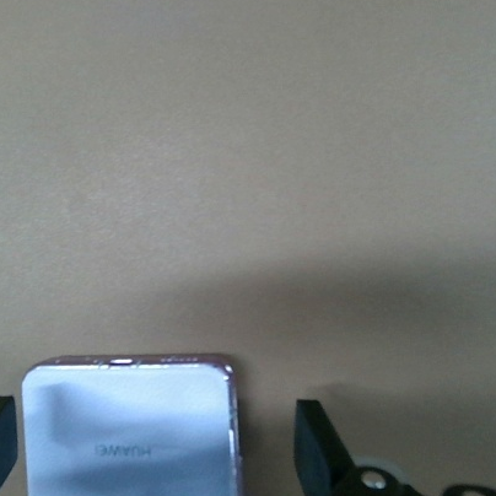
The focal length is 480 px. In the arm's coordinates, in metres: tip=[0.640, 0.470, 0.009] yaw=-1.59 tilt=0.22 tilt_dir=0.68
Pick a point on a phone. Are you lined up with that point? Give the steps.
Phone: at (130, 446)
Going straight down, the gripper lands at: (161, 411)
Offset right in the image ≈ -0.011 m
Offset up in the image ≈ -0.012 m
Image right, in the arm's axes = (cos(yaw), sin(yaw)) = (cos(-1.59), sin(-1.59)) = (-0.019, -1.000)
Image up, in the arm's axes = (-sin(yaw), cos(yaw)) = (1.000, -0.019)
Move = offset right * image right + offset up * image up = -0.011 * (-0.019, -1.000) + (-0.012) * (1.000, -0.019) = (-0.012, 0.011) m
Target = tip + move = (0.640, 0.470) + (-0.012, 0.011) = (0.628, 0.481) m
Length of the move = sqrt((-0.012)^2 + 0.011^2) = 0.016 m
Lined up (within 0.02 m)? 0.016 < 0.02, so yes
